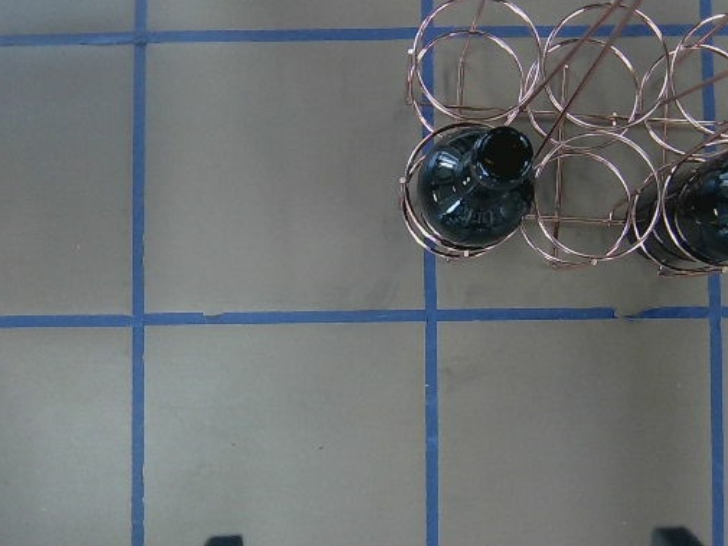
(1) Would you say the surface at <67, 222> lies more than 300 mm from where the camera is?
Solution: Yes
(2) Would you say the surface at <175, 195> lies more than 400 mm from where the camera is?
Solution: Yes
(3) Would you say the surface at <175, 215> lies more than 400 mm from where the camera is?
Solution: Yes
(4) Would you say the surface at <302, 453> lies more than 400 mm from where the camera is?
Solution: Yes
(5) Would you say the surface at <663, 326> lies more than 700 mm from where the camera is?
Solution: No
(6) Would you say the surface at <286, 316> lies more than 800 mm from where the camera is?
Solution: No
